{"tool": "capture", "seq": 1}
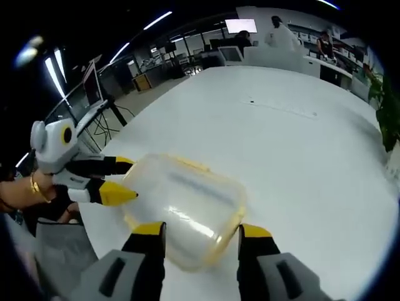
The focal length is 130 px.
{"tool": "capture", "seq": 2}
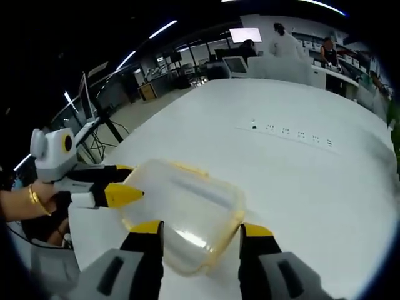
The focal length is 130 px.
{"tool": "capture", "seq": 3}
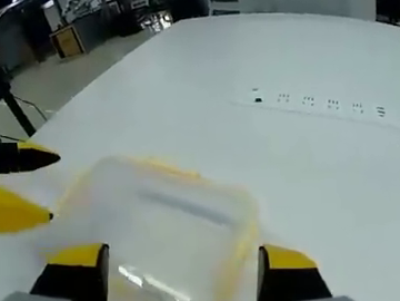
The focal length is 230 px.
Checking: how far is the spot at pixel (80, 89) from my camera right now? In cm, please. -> In camera coordinates, the spot at pixel (80, 89) has a depth of 245.2 centimetres.
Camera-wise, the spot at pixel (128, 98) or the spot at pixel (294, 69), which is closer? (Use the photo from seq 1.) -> Between the spot at pixel (128, 98) and the spot at pixel (294, 69), the one more in the foreground is the spot at pixel (294, 69).
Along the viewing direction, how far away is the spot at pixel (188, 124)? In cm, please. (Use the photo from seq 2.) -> The camera is separated from the spot at pixel (188, 124) by 42.1 centimetres.
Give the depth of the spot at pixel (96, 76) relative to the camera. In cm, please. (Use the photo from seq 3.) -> The z-distance from the camera to the spot at pixel (96, 76) is 264.1 centimetres.
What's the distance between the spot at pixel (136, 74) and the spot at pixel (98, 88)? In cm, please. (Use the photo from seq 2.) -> Measured point to point, the spot at pixel (136, 74) and the spot at pixel (98, 88) are 173.3 centimetres apart.
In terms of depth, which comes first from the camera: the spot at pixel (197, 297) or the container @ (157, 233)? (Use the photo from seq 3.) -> Of the spot at pixel (197, 297) and the container @ (157, 233), the shallower in depth is the spot at pixel (197, 297).
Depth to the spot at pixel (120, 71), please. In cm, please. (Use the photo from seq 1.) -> The photo places the spot at pixel (120, 71) at a depth of 365.7 centimetres.
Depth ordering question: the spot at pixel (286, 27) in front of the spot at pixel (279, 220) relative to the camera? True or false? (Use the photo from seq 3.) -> False.
